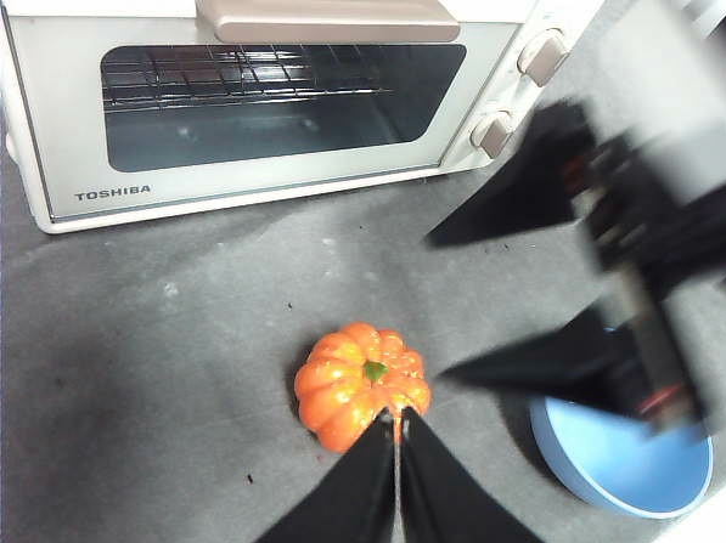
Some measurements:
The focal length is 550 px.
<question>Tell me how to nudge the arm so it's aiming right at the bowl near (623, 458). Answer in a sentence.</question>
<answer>Adjust 16.9 cm right and 19.4 cm down.</answer>
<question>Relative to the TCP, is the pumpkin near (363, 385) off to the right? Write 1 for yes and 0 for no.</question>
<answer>0</answer>
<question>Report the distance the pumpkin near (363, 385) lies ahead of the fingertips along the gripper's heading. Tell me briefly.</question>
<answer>18.9 cm.</answer>
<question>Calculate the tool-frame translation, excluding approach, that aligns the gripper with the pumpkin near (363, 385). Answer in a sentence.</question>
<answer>Go 2.3 cm left and 10.0 cm down.</answer>
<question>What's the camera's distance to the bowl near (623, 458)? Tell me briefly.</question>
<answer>42.0 cm or so.</answer>
